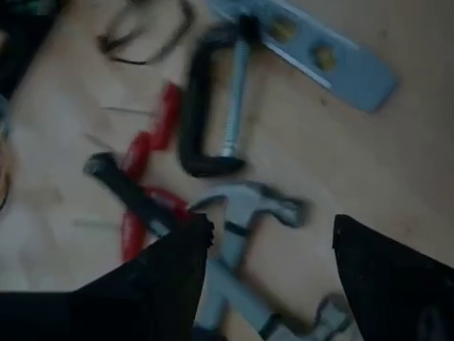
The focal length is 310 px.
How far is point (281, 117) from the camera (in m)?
0.28
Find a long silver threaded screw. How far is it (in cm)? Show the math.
Location: (242, 47)
Edges: (229, 157), (243, 39)
Size in pixels = √((243 - 229)² + (157 - 39)²) = 119 px
Real size ≈ 10.7 cm
Depth = focal length × real size / size in pixels = 310 × 10.7 / 119 = 27.9 cm
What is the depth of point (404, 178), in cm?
22.7
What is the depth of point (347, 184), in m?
0.25
